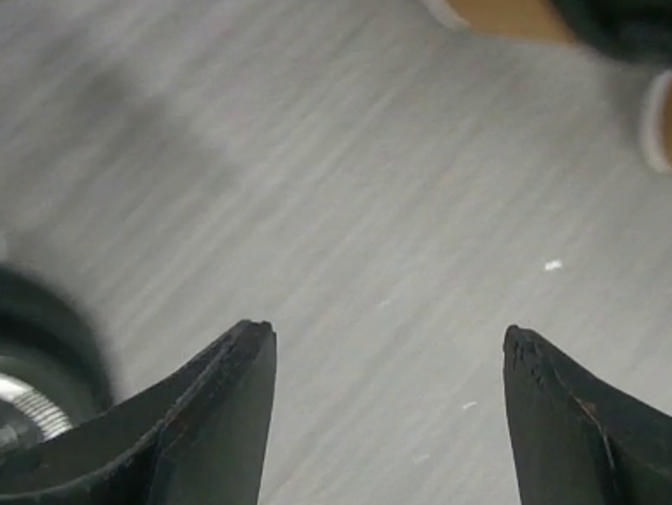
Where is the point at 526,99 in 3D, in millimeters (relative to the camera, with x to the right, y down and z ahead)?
(86, -69, 298)

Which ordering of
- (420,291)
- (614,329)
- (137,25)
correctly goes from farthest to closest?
(614,329) > (420,291) > (137,25)

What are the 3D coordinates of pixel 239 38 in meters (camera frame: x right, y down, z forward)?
(-0.033, -0.075, 0.241)

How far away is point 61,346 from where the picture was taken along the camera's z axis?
208 mm

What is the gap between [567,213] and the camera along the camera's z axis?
326 mm

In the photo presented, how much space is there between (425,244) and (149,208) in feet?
0.384

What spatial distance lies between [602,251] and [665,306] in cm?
7.1

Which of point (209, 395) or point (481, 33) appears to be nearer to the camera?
point (209, 395)

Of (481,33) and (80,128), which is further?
(481,33)

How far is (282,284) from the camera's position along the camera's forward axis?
0.892ft

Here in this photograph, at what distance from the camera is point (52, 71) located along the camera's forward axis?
22.0 cm

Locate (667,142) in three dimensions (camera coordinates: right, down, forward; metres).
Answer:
(0.163, -0.054, 0.319)

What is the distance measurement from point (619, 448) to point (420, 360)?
236 mm

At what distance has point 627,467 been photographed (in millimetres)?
70

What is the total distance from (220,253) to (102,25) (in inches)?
3.41

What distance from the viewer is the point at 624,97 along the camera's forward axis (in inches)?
12.73

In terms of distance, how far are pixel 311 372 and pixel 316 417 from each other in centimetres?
2.2

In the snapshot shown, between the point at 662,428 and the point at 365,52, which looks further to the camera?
the point at 365,52

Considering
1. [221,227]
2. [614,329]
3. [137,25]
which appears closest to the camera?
[137,25]

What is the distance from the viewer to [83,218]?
0.235 meters

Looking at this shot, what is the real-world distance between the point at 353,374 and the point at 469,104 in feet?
0.416

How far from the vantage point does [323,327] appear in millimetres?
285

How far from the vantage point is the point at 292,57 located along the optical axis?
0.251 m
